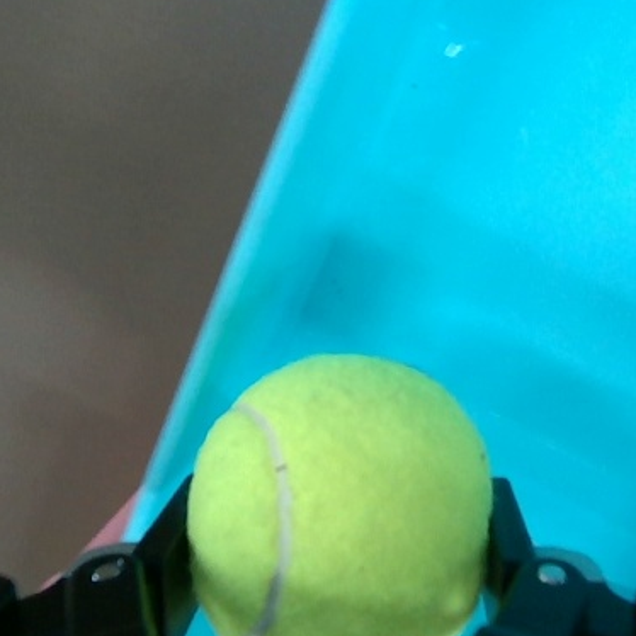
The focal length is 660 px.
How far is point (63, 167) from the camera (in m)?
0.249
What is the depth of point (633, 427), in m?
0.264
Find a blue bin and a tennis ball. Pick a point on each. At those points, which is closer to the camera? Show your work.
Blue bin: pixel (601, 174), depth ≈ 23.0 cm
Tennis ball: pixel (340, 504), depth ≈ 11.9 cm
Depths: 11.9 < 23.0
Answer: tennis ball
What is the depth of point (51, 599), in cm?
11.2
